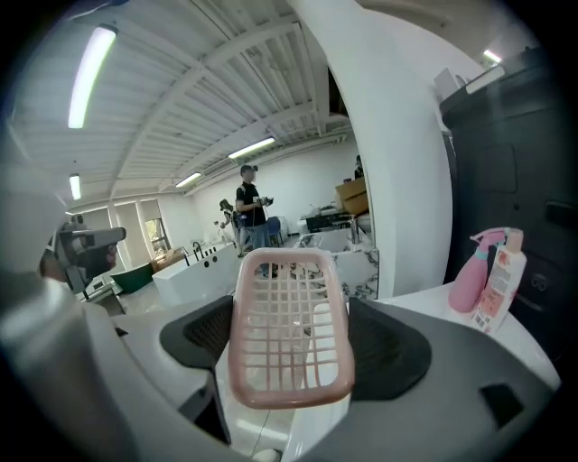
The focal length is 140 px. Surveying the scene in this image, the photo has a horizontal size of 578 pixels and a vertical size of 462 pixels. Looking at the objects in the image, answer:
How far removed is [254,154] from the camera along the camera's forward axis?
12.824 feet

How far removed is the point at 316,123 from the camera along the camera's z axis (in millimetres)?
2442

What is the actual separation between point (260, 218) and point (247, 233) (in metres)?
0.318

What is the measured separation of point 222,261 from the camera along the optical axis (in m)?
2.347

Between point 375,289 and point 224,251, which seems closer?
point 375,289

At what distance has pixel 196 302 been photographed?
63.91 inches

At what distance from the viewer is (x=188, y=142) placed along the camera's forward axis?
2.157 m

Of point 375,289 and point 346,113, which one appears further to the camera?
point 346,113

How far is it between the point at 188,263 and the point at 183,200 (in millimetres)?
4370

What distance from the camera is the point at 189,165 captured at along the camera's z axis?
296.5 centimetres

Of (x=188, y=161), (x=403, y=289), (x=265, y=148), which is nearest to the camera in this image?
(x=403, y=289)

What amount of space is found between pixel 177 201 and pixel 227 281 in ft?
14.181

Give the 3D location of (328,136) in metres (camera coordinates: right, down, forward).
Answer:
(0.992, -2.511, 3.079)

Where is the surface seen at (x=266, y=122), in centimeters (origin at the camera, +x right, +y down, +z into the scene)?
(-46.4, -218.9, 225.8)

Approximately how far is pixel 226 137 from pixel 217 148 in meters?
0.341

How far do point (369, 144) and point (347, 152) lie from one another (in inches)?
153.37

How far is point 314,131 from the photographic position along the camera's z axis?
314.5 centimetres

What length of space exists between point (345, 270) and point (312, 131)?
3.856 m

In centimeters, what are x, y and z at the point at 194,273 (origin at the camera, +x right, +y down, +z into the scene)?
(-144.1, 62.4, 177.1)

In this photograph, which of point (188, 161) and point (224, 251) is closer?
point (224, 251)

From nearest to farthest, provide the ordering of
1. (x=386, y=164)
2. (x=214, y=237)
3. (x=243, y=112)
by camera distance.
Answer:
(x=386, y=164) → (x=243, y=112) → (x=214, y=237)

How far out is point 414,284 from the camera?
0.377m

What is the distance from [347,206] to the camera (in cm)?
163.1
